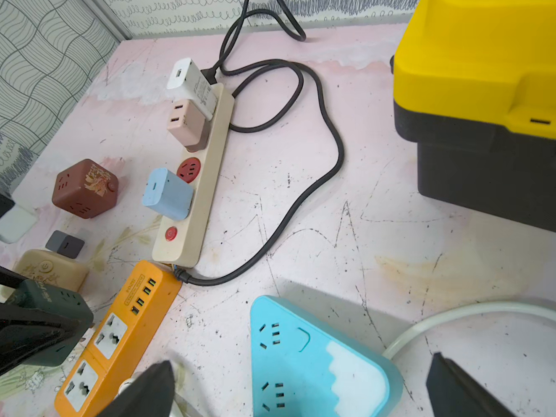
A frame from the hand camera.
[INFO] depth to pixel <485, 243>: 23.2 cm
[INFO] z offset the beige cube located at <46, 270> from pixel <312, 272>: 8.0 cm
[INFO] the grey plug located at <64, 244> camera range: 42.7 cm
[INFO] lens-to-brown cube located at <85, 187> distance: 41.3 cm
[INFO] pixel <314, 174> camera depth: 33.3 cm
